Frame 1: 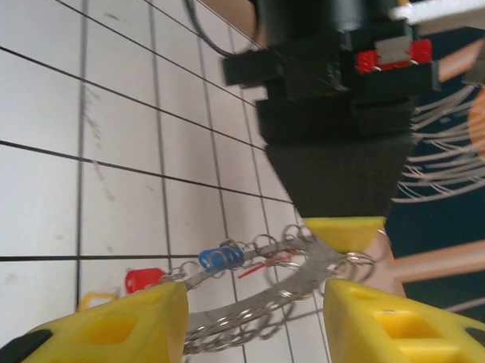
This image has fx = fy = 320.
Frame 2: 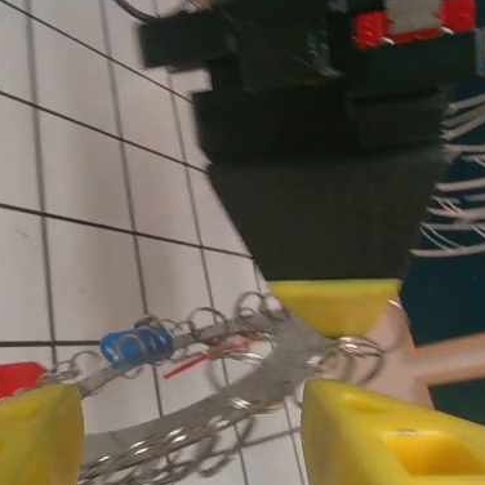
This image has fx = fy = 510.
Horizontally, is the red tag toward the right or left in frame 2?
left
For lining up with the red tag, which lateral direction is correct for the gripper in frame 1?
left
